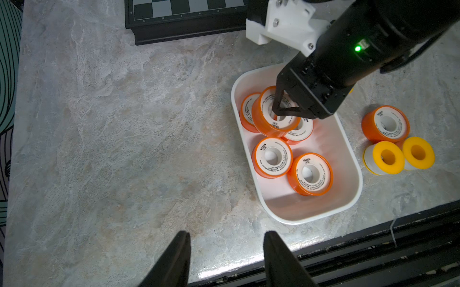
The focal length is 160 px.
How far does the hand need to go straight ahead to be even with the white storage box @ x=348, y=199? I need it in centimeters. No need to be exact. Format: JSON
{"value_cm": 12}
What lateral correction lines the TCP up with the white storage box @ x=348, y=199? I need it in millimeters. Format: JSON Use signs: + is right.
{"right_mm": 184}
